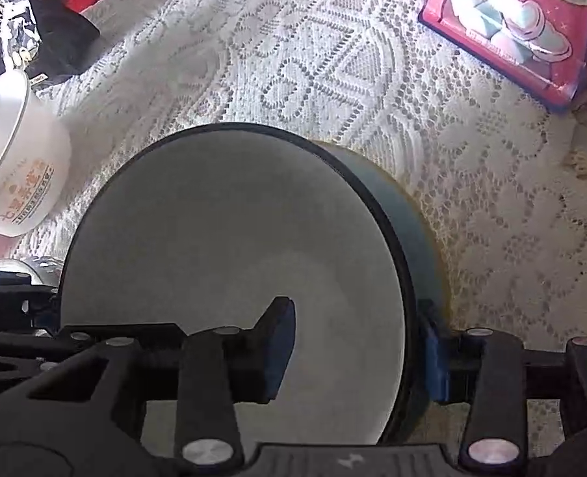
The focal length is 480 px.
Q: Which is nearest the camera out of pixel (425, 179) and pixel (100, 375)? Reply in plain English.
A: The closer one is pixel (100, 375).
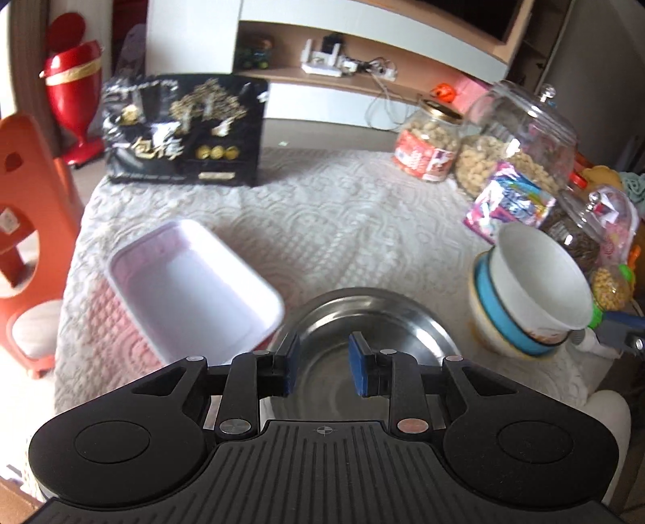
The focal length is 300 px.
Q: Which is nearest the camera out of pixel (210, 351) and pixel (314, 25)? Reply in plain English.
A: The closer one is pixel (210, 351).
